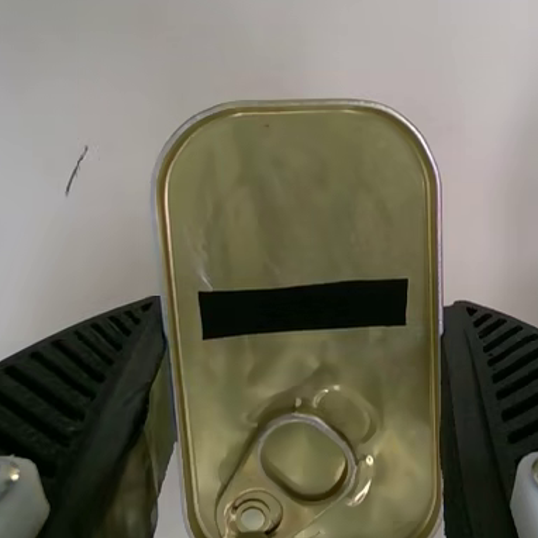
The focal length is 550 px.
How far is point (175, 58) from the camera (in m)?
0.25
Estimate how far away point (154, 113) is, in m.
0.25
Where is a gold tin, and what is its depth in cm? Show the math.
Pixel: (306, 245)
Opposite edges: (171, 343), (438, 335)
Apparent size = √((438 - 171)² + (343 - 335)²) = 267 px
Actual size ≈ 5.6 cm
Depth = focal length × actual size / apparent size = 550 × 5.6 / 267 = 11.5 cm
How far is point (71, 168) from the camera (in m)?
0.25
